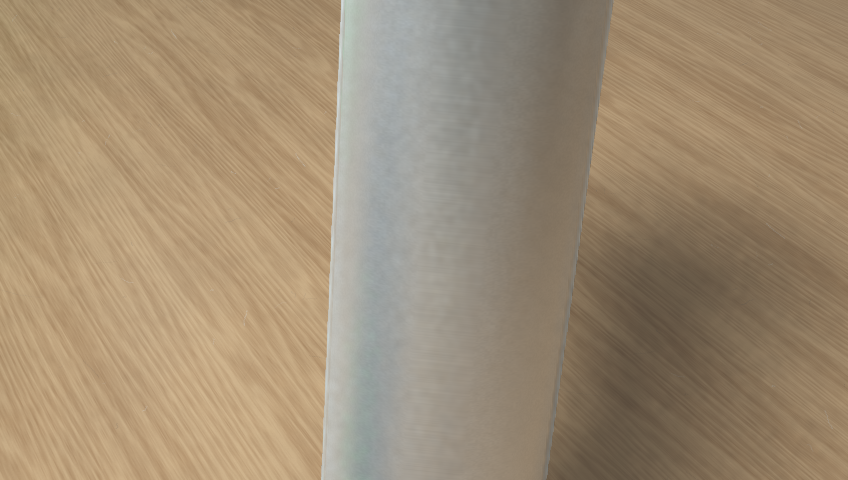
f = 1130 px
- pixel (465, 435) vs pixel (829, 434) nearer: Pixel (465, 435).
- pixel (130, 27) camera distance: 1.04 m.
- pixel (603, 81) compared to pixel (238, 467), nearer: Pixel (238, 467).
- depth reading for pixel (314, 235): 0.78 m.
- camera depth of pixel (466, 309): 0.29 m.
